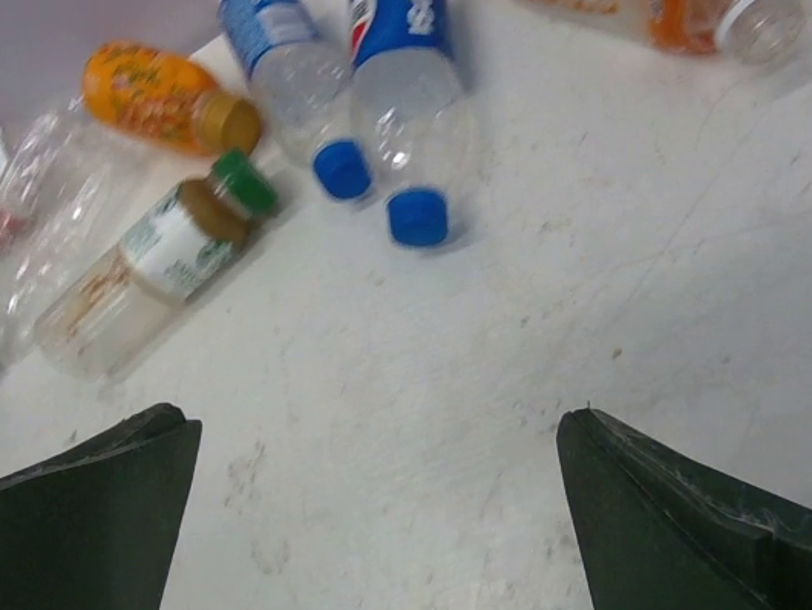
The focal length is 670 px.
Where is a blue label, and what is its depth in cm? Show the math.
Pixel: (409, 2)
Endpoints: (351, 18), (446, 14)
Apparent span = sqrt((446 - 351)^2 + (18 - 14)^2) = 95 px
True span ≈ 5.1 cm
Distance from the camera = focal length * true span / apparent span = 670 * 5.1 / 95 = 36.0 cm
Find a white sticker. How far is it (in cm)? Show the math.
Pixel: (175, 255)
Endpoints: (144, 215), (205, 281)
Apparent span = sqrt((205 - 144)^2 + (281 - 215)^2) = 90 px
True span ≈ 5.2 cm
Distance from the camera = focal length * true span / apparent span = 670 * 5.2 / 90 = 38.7 cm
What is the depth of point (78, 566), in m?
0.093
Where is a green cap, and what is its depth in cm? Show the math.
Pixel: (247, 184)
Endpoints: (219, 157), (272, 210)
Apparent span = sqrt((272 - 219)^2 + (210 - 157)^2) = 75 px
True span ≈ 4.2 cm
Distance from the camera = focal length * true span / apparent span = 670 * 4.2 / 75 = 37.5 cm
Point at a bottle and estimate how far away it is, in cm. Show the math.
Pixel: (120, 304)
Endpoints: (60, 365), (255, 170)
Apparent span = sqrt((255 - 60)^2 + (365 - 170)^2) = 276 px
True span ≈ 17.1 cm
Distance from the camera = focal length * true span / apparent span = 670 * 17.1 / 276 = 41.5 cm
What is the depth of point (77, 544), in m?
0.093
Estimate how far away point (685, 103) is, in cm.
30.9
